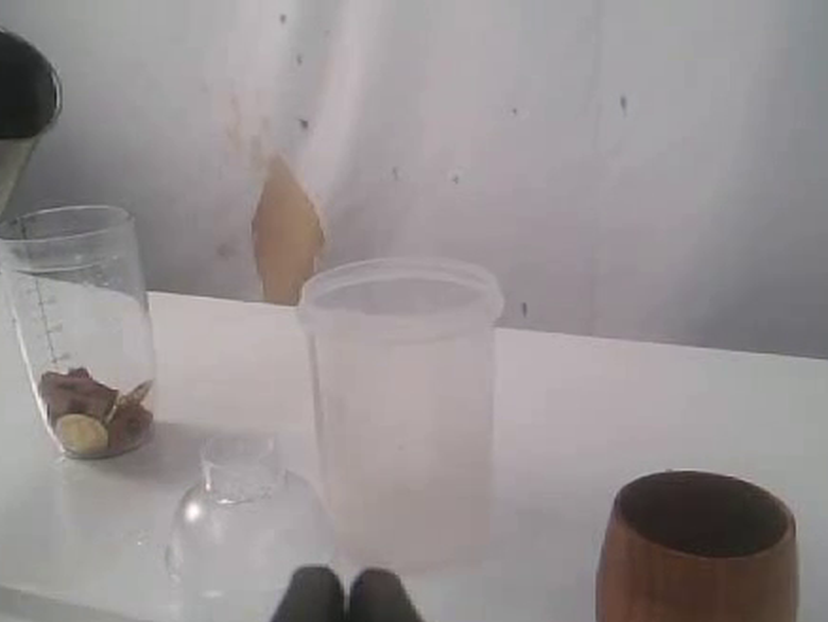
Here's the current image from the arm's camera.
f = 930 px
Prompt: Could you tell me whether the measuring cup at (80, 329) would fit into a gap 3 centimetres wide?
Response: no

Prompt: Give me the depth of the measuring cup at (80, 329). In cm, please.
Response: 56.2

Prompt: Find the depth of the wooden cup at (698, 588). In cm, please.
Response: 35.0

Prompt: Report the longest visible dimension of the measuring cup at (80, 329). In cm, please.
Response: 16.0

